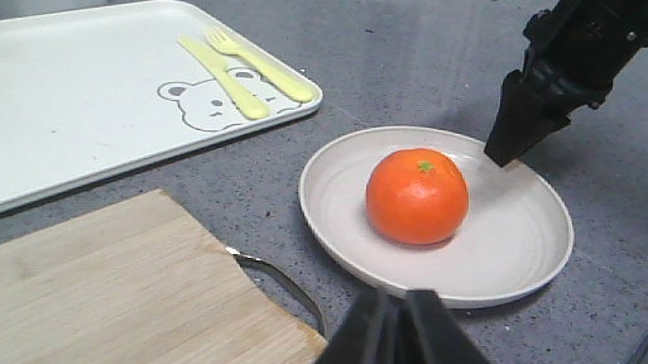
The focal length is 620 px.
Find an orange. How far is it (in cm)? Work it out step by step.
Location: (417, 199)
Endpoints: (366, 196), (468, 196)
Size in pixels = 468 - 366 = 102 px
Physical size ≈ 7.1 cm
Depth = focal length * physical size / size in pixels = 620 * 7.1 / 102 = 43.2 cm
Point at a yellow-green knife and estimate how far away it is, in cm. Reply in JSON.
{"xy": [249, 104], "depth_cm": 54.8}
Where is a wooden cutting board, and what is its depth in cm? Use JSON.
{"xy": [125, 312], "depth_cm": 33.4}
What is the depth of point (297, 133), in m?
0.541
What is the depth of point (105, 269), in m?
0.357
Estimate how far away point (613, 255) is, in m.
0.472
